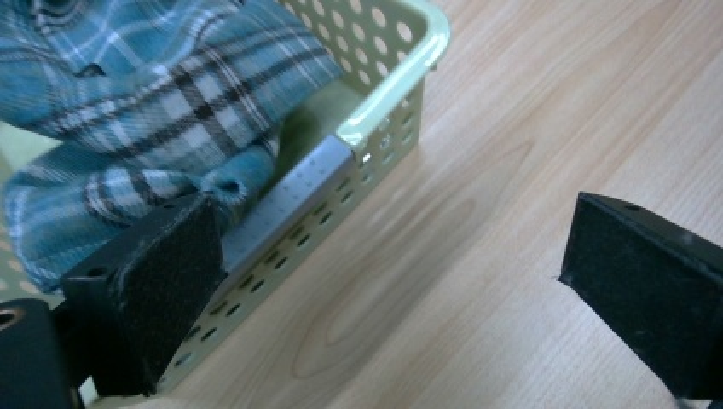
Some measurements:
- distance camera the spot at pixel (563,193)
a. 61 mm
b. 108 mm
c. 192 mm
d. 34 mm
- c
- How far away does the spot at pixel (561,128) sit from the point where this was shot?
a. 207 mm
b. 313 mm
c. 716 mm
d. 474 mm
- a
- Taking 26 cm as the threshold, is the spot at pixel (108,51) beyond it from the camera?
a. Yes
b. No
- b
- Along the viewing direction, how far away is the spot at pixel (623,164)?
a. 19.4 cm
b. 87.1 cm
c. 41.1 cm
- a
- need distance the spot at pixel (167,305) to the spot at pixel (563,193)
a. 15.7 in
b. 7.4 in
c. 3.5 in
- b
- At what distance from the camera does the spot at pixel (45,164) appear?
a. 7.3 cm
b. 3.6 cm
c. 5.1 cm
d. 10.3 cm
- d
